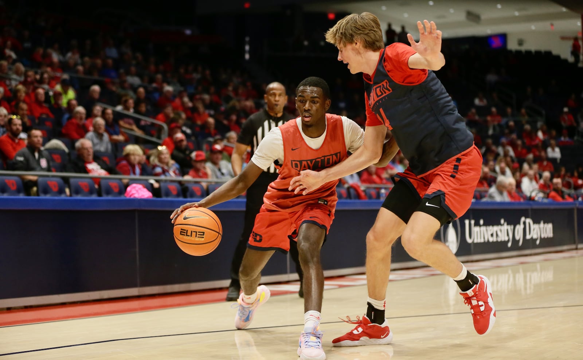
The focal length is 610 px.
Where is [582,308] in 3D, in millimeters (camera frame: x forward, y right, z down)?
(5055, 2420, 1071)

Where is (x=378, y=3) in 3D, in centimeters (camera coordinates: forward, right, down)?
(2605, 371, -758)

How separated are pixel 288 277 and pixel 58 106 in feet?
20.8

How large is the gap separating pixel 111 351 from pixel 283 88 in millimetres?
3283

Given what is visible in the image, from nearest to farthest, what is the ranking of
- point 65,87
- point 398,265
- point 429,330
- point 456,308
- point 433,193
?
point 433,193
point 429,330
point 456,308
point 398,265
point 65,87

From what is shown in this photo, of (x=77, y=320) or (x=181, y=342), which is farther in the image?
(x=77, y=320)

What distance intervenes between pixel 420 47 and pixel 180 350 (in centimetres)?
223

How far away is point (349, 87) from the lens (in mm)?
24344

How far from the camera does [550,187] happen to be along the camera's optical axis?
52.3 ft

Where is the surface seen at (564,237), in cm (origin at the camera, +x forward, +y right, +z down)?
(1343, 604, 126)

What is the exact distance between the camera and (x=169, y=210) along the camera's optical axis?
6.59m

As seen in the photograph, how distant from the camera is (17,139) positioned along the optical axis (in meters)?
8.24

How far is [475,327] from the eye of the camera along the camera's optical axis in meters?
3.57

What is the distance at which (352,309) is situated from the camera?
538 centimetres

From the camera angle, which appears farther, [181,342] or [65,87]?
[65,87]

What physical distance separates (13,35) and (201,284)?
1102cm

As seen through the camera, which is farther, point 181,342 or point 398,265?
point 398,265

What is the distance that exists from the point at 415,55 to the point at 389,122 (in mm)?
475

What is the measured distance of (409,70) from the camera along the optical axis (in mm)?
3377

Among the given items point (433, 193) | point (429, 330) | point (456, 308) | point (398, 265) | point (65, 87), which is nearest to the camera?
point (433, 193)

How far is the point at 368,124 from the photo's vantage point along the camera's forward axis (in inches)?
149

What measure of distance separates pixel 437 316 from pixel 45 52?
41.8 feet

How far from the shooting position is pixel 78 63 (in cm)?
1451
